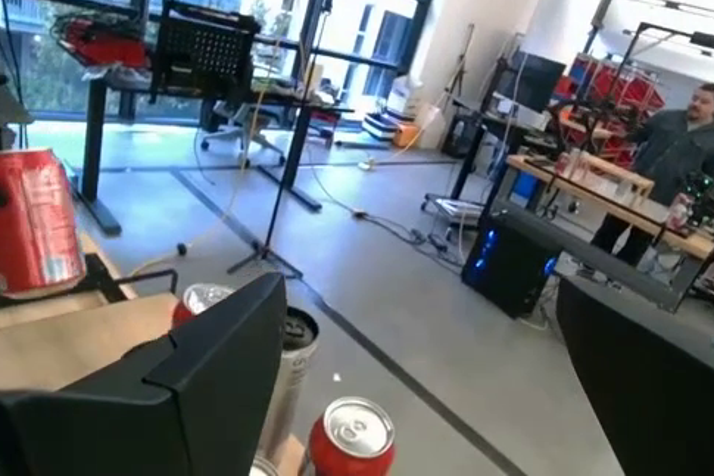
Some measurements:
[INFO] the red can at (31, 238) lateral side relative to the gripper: Left.
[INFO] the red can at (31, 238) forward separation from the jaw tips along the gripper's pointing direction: 25.5 centimeters.
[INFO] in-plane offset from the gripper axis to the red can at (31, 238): Left: 30.3 centimeters, down: 10.1 centimeters.
